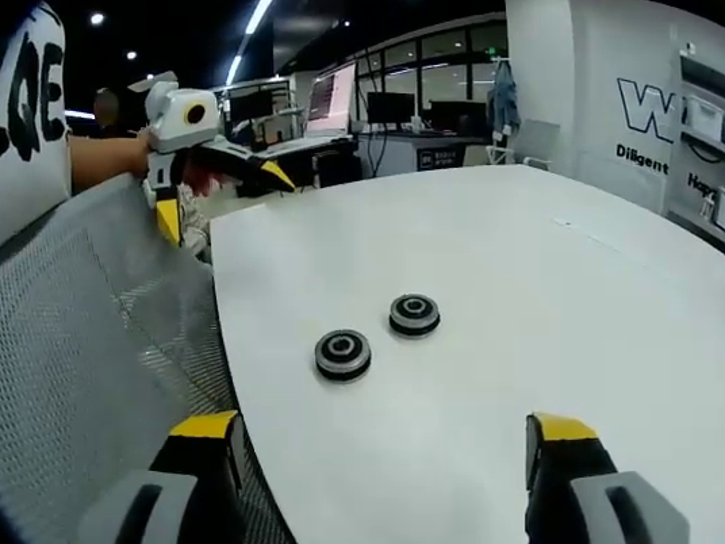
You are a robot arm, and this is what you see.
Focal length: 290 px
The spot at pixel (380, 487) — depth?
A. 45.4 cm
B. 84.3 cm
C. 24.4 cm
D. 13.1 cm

D.

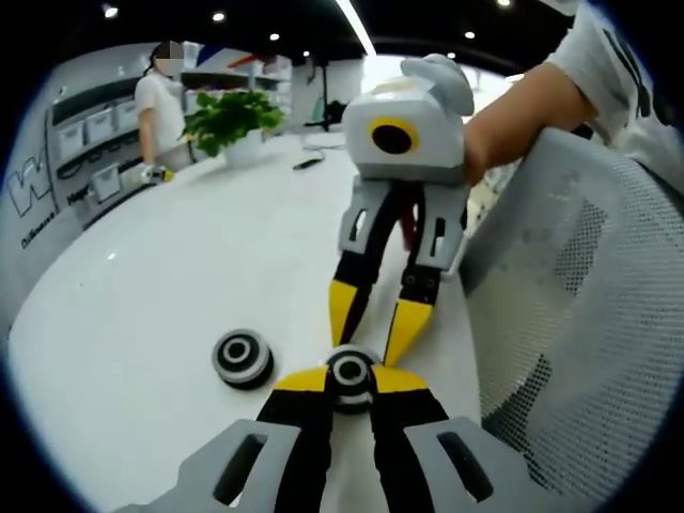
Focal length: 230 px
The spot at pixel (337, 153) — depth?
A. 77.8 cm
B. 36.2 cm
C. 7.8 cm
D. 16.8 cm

A.

